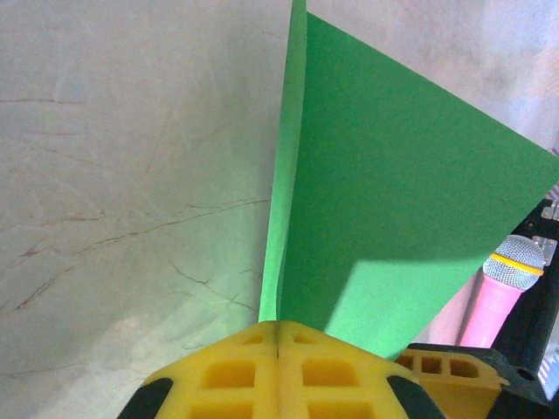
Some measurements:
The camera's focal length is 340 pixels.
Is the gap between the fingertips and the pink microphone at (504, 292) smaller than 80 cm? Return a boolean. true
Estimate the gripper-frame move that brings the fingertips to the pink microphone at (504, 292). right 22.9 cm / down 15.0 cm / forward 20.0 cm
